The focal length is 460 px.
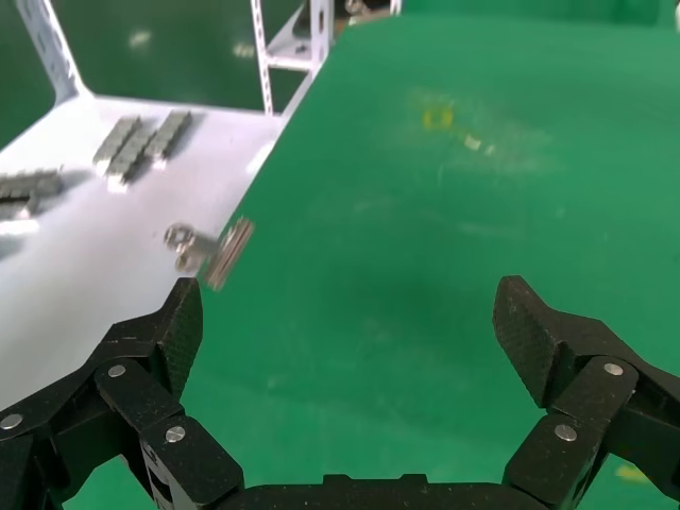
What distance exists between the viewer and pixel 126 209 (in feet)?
1.88

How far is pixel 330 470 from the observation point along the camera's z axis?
0.26m

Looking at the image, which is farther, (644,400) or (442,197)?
(442,197)

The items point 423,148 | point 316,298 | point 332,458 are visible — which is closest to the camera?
point 332,458

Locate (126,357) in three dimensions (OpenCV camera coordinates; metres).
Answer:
(-0.053, 0.025, 0.111)

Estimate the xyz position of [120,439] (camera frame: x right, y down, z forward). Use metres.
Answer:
(-0.050, 0.042, 0.102)

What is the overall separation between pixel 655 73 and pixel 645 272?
13.65 inches

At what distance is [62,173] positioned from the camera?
0.62 m

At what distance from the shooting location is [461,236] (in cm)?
39.1

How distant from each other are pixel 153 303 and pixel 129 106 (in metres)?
0.43

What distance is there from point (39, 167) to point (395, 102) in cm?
50.4

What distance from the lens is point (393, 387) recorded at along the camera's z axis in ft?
0.97

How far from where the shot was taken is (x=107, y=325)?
0.45 meters

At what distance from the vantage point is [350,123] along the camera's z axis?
504mm

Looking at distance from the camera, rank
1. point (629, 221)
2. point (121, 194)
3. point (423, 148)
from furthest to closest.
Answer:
point (121, 194), point (423, 148), point (629, 221)

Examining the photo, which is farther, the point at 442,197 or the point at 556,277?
the point at 442,197

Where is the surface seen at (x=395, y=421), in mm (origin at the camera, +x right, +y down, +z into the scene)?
(33, 101, 280)

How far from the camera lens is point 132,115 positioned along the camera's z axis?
2.392ft

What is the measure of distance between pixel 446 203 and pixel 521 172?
8.9cm

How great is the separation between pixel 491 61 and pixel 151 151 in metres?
0.47

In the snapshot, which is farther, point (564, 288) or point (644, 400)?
point (564, 288)

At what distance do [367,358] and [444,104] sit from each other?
13.43 inches

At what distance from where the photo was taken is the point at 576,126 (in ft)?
1.65
